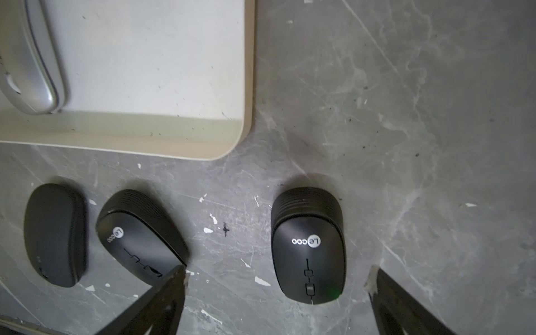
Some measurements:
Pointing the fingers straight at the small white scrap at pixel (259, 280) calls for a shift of 0.6 inches left and 3.5 inches down.
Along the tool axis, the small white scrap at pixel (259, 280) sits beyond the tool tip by 2.3 inches.
